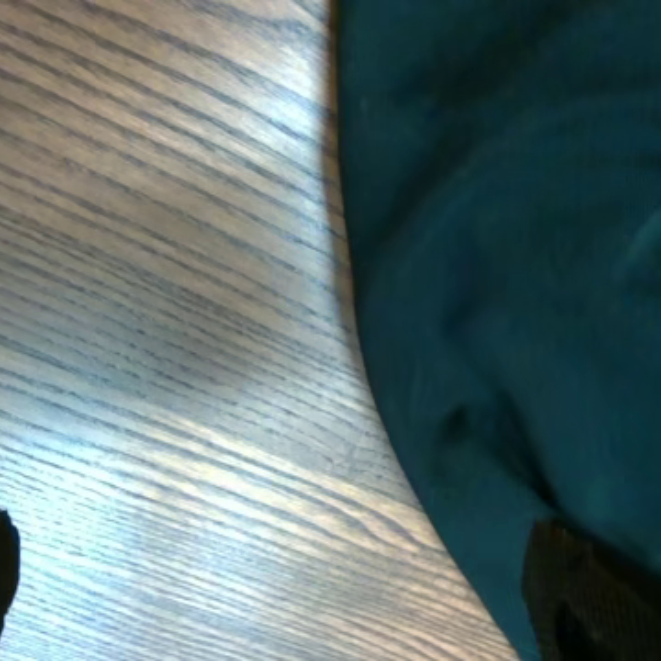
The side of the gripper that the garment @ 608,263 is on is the right.
